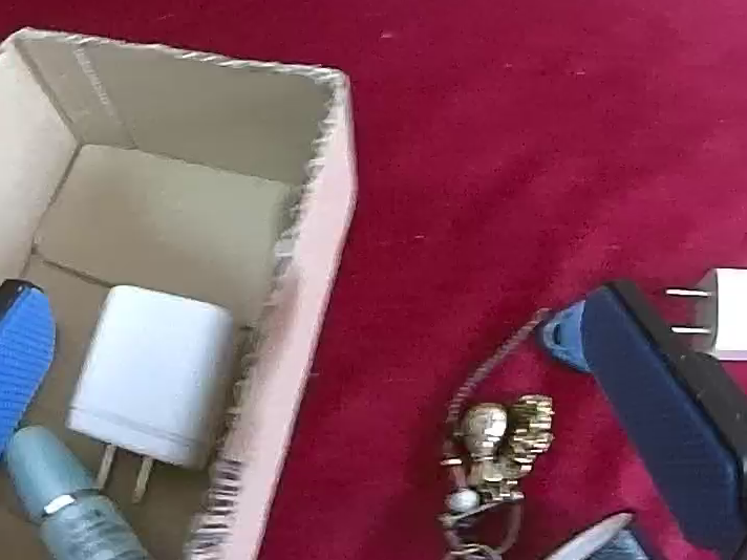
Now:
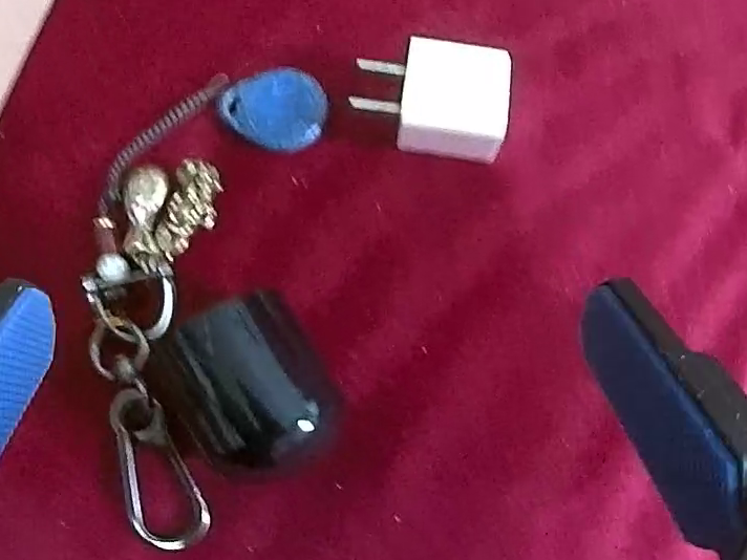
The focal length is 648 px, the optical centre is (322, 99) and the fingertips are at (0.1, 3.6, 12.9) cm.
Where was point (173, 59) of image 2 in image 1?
[484, 285]
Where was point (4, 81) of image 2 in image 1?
[317, 318]
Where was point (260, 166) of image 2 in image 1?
[582, 388]
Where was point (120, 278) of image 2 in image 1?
[472, 509]
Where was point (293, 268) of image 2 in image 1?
[620, 478]
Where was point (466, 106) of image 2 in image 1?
out of view
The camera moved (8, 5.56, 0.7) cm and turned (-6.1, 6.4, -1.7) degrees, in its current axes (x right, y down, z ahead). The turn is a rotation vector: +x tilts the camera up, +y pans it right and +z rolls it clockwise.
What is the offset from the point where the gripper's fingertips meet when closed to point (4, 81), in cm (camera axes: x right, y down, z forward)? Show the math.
Match in image 1: (317, 318)
Lens distortion: too large to triangulate
Depth by eye ≈ 19.7 cm
Right of the camera ≈ -10.6 cm
Down from the camera ≈ -0.6 cm
From the fingertips = (right, down, depth) − fingertips = (-10.6, -0.6, 19.7) − (0.1, 3.6, 12.9) = (-10.7, -4.2, 6.8) cm
Between the fingers? no
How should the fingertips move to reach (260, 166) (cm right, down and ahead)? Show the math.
Match in image 1: (582, 388)
Lens distortion: too large to triangulate
Depth by eye ≈ 19.3 cm
Right of the camera = (x − centre x) × depth ÷ focal length = (260 − 322) × 19.3 ÷ 648 = -1.8 cm
Down from the camera = (y − centre y) × depth ÷ focal length = (166 − 99) × 19.3 ÷ 648 = 2.0 cm
From the fingertips = (right, down, depth) − fingertips = (-1.8, 2.0, 19.3) − (0.1, 3.6, 12.9) = (-1.9, -1.6, 6.4) cm
Between the fingers? no
